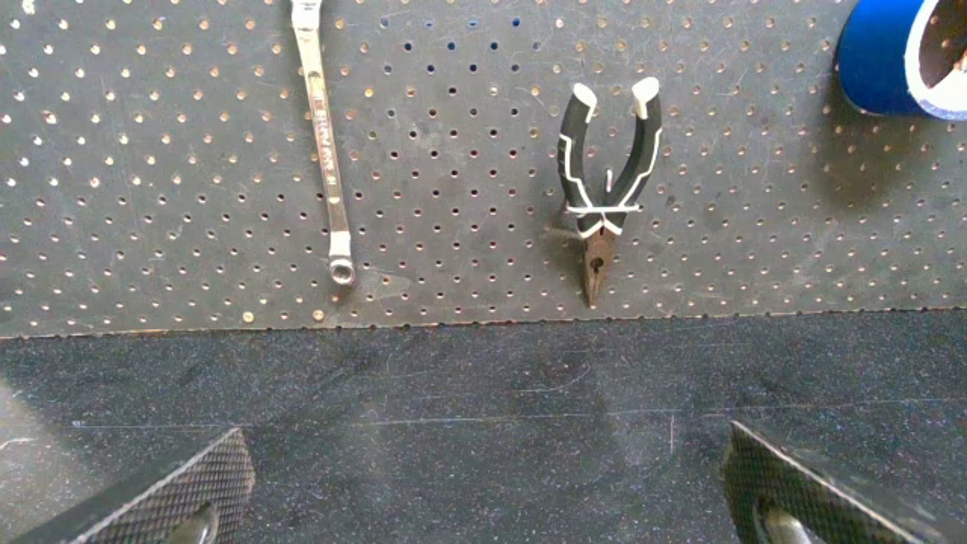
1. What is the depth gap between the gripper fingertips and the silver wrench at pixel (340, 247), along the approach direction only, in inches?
8.8
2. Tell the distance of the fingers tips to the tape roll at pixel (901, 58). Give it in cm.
32.2
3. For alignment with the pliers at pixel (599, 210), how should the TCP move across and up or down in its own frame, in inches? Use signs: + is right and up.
[2.5, -1.1]
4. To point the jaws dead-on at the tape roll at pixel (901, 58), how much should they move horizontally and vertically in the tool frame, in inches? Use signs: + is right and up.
[8.5, 2.4]
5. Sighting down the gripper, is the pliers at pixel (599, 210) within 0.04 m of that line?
no
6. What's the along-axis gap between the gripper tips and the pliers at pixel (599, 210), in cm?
22.5
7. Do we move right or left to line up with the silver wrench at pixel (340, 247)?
left
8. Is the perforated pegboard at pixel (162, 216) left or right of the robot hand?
left
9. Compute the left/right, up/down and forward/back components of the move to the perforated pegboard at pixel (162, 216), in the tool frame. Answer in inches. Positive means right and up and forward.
[-8.9, -1.5, 9.0]
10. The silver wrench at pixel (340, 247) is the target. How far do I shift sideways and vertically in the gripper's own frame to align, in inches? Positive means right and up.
[-4.1, -2.2]
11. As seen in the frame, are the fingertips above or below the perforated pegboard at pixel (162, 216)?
below
